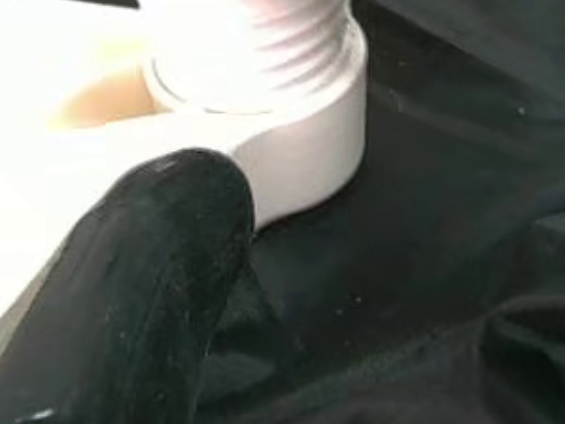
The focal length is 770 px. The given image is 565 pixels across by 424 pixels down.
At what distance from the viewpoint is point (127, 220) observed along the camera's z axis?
0.08 meters

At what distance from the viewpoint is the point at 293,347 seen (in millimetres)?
198

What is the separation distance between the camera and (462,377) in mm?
188

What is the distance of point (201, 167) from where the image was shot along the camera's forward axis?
0.09 m

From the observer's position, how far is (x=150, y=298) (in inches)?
2.73

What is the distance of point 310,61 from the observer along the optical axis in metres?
0.19

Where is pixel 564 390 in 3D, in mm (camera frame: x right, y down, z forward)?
(69, 44, 186)

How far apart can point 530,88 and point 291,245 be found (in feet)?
0.37

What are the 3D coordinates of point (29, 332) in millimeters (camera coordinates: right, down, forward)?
(-20, 9, 65)

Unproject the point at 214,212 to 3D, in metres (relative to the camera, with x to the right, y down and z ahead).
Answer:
(-0.007, 0.000, 0.086)

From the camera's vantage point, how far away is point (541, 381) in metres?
0.19

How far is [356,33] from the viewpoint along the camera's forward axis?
21.1 cm

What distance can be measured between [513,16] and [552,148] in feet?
0.26

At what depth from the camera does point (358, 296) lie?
20.7 centimetres

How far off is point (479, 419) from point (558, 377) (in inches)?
0.91

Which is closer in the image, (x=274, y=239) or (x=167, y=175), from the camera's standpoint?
(x=167, y=175)

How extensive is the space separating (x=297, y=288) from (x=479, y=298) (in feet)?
0.16

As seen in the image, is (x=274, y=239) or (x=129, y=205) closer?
(x=129, y=205)

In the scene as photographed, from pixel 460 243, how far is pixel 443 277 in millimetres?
14
